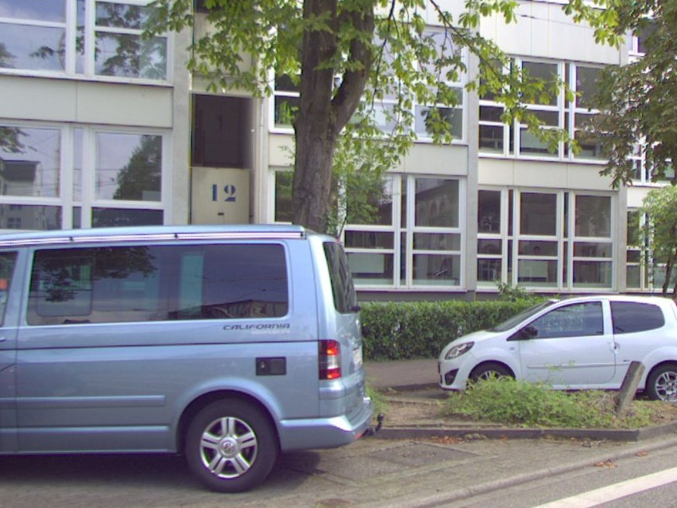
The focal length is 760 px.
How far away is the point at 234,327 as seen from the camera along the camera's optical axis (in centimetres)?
574

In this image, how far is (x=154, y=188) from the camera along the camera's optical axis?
51.2ft

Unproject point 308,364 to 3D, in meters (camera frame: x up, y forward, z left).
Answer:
(-0.79, 5.67, 0.22)

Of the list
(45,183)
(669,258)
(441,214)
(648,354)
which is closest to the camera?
(648,354)

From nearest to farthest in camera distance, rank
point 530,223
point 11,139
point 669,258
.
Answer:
point 11,139 → point 669,258 → point 530,223

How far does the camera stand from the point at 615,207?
2265cm

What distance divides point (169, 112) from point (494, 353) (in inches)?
311

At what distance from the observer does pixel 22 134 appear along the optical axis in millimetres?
16363

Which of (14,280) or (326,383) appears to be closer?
(326,383)

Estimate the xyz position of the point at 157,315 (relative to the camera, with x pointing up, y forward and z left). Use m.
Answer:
(-0.46, 5.90, 1.38)

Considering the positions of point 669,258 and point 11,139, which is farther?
point 669,258

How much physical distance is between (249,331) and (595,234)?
18.7m

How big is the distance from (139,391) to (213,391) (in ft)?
1.87

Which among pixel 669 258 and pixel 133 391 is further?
pixel 669 258

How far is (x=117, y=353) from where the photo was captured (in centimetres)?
580

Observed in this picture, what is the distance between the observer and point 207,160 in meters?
23.4

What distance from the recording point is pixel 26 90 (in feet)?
46.4

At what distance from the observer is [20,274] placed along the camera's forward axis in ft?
19.9

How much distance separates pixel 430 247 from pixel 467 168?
12.1 ft

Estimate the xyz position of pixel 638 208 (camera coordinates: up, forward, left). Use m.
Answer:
(1.50, 25.95, -10.34)

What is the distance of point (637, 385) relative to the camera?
999 centimetres

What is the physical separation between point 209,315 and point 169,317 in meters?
0.30

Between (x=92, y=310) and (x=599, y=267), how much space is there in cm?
2039
